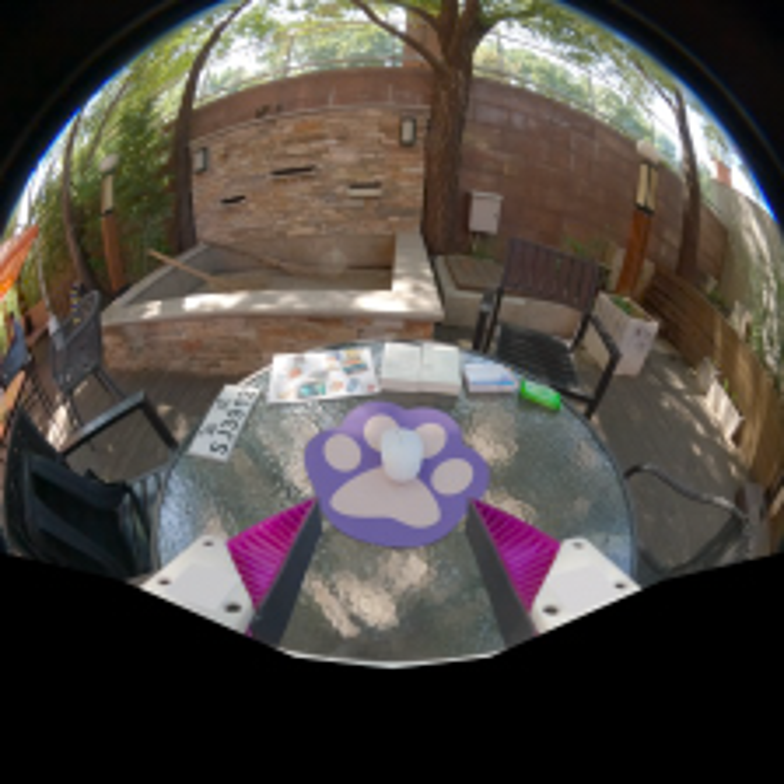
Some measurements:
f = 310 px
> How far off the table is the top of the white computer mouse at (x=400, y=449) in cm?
Approximately 3.9 cm.
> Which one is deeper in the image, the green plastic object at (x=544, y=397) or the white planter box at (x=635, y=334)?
The white planter box.
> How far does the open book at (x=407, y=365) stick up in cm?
Approximately 2.8 cm.
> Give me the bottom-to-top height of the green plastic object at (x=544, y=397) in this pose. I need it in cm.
Approximately 2.2 cm.
